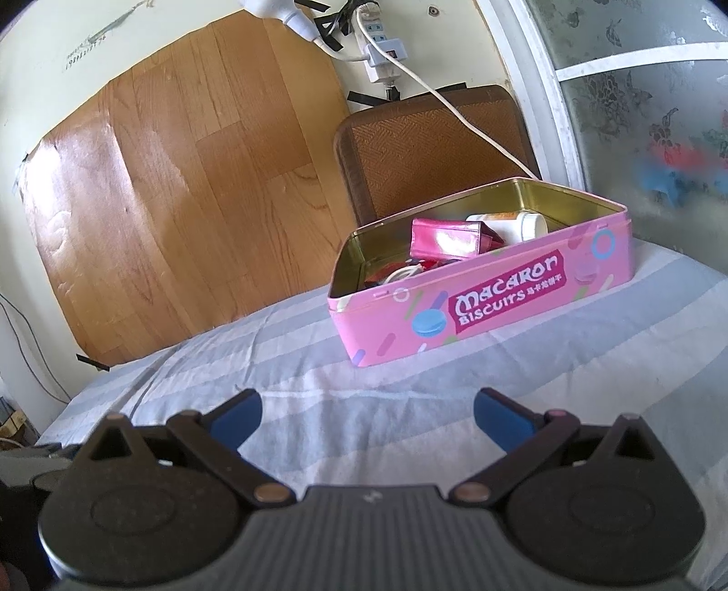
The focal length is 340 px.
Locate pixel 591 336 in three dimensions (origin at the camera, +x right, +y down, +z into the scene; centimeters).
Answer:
(16.9, 1.7, 22.2)

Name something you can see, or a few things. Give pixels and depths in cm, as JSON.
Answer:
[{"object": "pink biscuit tin", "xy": [482, 309], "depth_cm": 27.4}]

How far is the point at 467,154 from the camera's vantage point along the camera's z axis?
53.6cm

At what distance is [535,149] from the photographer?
1.814 ft

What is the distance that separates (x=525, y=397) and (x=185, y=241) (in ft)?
1.889

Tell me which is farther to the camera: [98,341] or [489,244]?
[98,341]

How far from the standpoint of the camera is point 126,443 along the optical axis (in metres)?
0.063

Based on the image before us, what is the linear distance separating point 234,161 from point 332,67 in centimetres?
23.0

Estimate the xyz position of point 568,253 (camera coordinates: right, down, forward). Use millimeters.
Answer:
(166, -51, 249)

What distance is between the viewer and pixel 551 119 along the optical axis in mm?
505

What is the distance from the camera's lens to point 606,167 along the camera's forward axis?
45.4 cm

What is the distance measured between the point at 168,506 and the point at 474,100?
0.658 metres

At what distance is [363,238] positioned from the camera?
546 millimetres

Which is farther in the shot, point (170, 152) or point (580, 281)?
point (170, 152)

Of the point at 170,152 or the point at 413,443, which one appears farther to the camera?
the point at 170,152

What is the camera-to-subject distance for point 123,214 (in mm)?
487

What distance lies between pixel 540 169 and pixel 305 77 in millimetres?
473

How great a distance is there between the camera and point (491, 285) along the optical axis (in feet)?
0.867
